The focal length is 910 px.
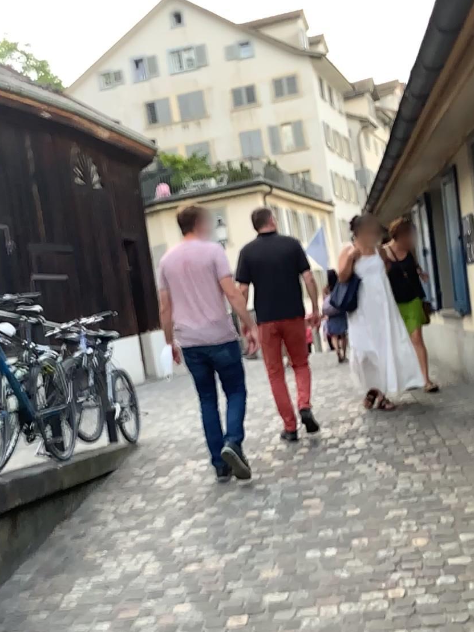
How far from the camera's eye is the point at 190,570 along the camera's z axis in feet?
14.5

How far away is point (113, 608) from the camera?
4081mm

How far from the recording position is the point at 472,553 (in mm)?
4034

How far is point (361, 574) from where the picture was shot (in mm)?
3995
